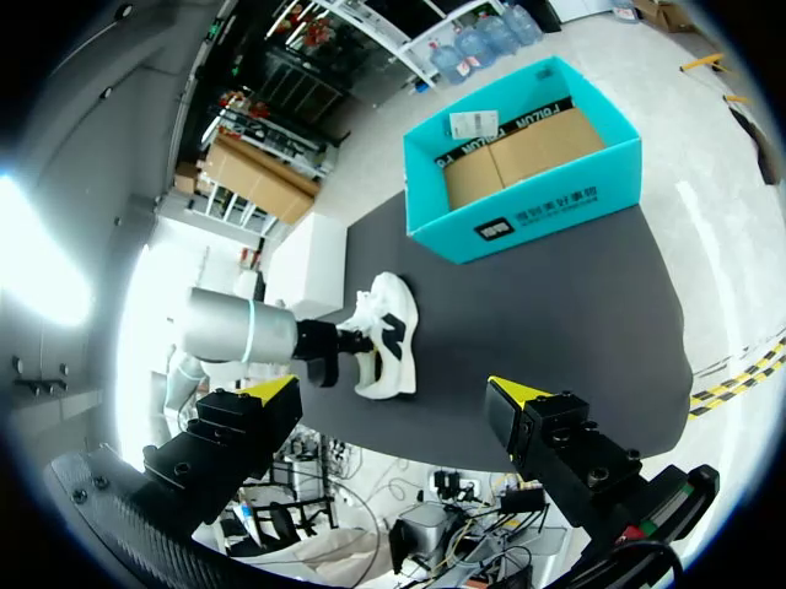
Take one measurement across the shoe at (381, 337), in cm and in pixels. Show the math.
Actual span ≈ 24.5 cm
Opposite edges: (371, 287), (393, 396)
Apparent span = √((393 − 371)² + (396 − 287)²) = 111 px
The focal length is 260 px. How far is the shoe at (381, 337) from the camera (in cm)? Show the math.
Depth = focal length × actual span / apparent span = 260 × 24.5 / 111 = 57.4 cm
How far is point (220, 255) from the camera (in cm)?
412.2
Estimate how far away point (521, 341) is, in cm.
39.6
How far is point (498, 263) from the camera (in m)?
0.465
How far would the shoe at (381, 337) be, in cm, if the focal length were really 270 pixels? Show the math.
Depth = focal length × actual span / apparent span = 270 × 24.5 / 111 = 59.6 cm
